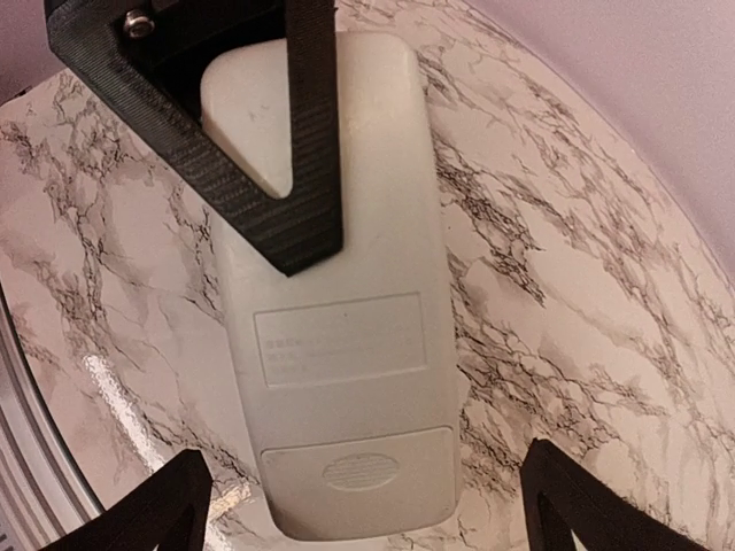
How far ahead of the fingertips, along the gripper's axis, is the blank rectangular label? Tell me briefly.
About 11 millimeters.
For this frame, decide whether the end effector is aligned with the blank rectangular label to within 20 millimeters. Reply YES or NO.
NO
